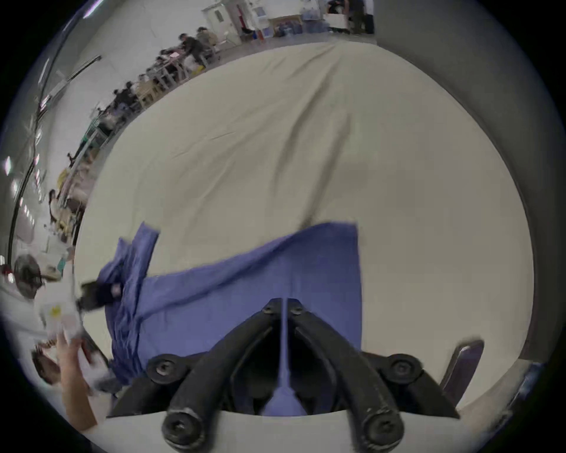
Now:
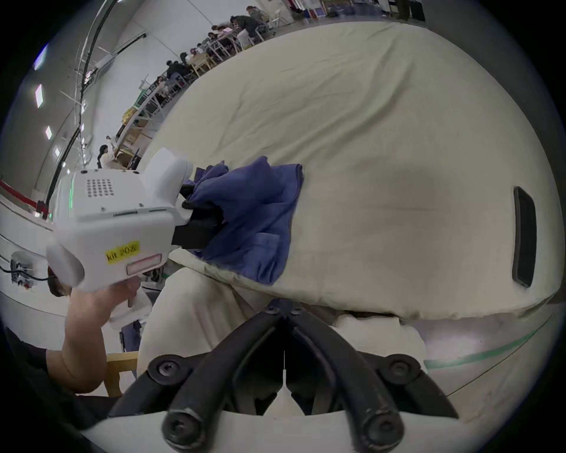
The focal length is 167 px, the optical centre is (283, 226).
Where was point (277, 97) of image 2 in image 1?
[157, 226]
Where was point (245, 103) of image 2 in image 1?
[135, 219]
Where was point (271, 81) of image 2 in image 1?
[158, 182]
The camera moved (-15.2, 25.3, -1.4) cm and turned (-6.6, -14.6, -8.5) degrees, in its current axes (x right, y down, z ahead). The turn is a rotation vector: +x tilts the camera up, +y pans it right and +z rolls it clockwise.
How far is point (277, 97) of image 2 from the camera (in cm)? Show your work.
Match in image 1: (157, 226)
Lens distortion: too large to triangulate
Depth ≈ 33.5 cm
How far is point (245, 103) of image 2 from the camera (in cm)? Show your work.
Match in image 1: (135, 219)
Lens distortion: too large to triangulate
Depth ≈ 38.9 cm
